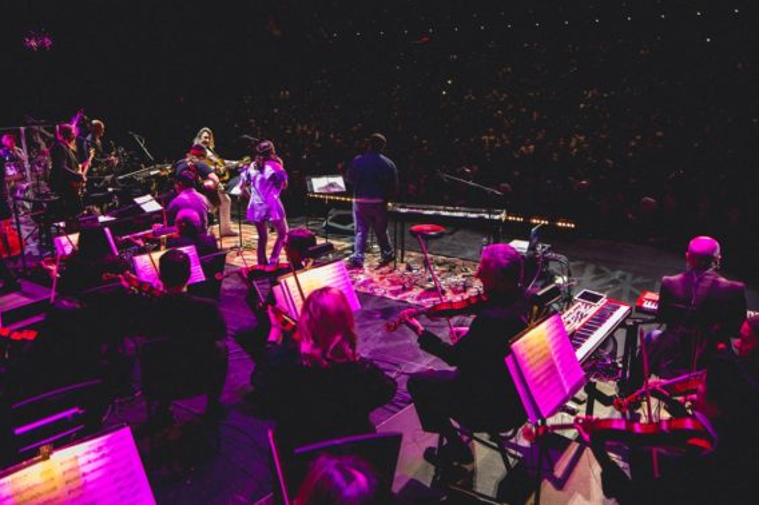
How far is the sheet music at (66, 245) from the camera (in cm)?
545.3
